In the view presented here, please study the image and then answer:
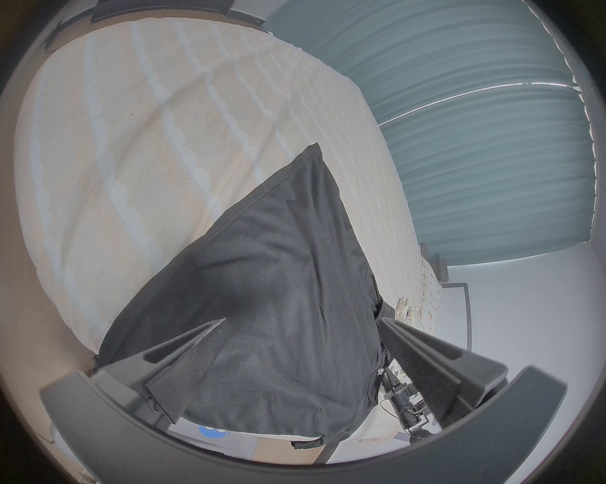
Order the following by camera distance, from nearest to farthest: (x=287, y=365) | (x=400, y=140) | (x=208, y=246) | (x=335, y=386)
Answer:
(x=208, y=246) → (x=287, y=365) → (x=335, y=386) → (x=400, y=140)

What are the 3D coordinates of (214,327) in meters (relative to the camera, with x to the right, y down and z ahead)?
(-0.048, 0.047, 0.078)

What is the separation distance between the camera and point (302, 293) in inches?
8.43

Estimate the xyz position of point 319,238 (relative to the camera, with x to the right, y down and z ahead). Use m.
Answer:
(0.027, -0.005, 0.246)

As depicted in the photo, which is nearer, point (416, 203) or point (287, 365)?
point (287, 365)

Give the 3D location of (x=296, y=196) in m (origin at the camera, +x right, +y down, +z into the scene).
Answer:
(-0.008, -0.064, 0.226)

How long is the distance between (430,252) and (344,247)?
6.350 feet

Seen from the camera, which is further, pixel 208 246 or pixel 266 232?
pixel 266 232

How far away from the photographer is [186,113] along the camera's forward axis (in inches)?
5.06

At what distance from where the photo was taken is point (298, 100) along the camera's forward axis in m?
0.28

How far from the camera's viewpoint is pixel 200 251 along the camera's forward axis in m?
0.13

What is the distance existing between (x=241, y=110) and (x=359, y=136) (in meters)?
0.48

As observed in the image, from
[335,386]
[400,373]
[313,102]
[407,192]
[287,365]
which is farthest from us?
[407,192]

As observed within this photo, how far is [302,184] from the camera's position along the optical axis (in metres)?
0.23

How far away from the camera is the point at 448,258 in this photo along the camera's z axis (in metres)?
1.52

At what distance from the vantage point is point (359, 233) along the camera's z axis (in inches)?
14.66

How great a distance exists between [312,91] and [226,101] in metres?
0.30

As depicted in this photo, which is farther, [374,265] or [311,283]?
[374,265]

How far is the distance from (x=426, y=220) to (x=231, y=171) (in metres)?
1.83

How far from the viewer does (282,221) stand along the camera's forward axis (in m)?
0.21

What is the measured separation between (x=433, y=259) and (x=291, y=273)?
209.5 cm

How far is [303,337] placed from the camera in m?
0.20

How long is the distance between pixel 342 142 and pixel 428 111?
4.084 feet
